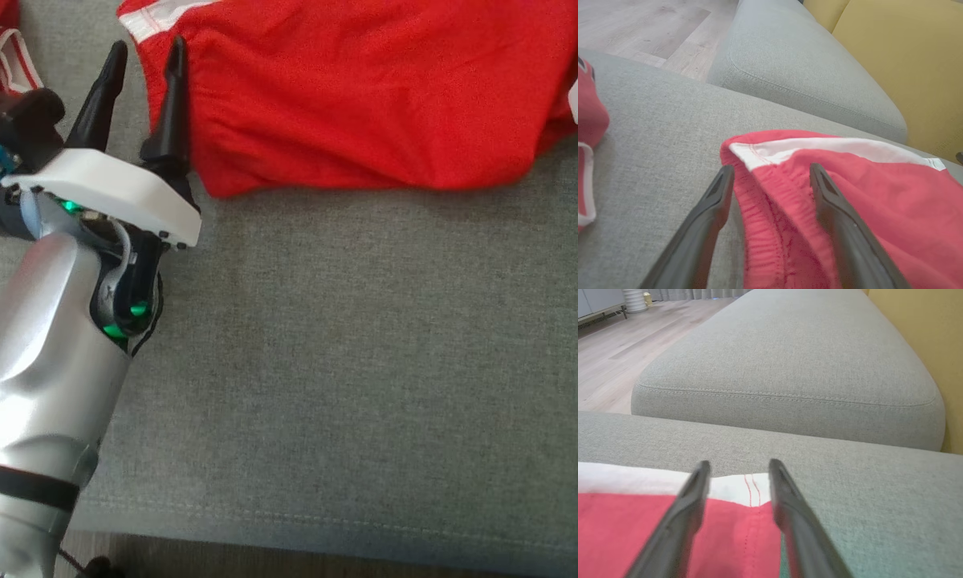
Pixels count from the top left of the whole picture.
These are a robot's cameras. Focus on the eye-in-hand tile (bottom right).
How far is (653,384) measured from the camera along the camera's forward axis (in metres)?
0.381

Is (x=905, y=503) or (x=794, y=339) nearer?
(x=905, y=503)

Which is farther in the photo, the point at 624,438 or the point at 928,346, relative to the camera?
the point at 928,346

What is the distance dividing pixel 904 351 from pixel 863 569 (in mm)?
435

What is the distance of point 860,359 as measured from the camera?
38.8 cm

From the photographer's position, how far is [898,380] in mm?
357

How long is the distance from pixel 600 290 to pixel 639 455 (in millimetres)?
2929

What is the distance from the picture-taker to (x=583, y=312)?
1.905 meters

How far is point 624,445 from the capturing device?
191 mm

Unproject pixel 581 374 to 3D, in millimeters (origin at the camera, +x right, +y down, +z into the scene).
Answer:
(-1201, -388, 1243)

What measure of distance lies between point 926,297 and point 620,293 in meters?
3.043

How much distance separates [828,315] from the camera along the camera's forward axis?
0.571m

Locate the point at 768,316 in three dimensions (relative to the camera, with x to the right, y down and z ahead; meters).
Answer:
(-0.008, -0.288, 0.567)

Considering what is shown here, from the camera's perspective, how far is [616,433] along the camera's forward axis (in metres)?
0.209

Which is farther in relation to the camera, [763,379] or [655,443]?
[763,379]

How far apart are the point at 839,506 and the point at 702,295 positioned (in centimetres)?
374.4

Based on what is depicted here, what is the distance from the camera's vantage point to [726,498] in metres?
0.126
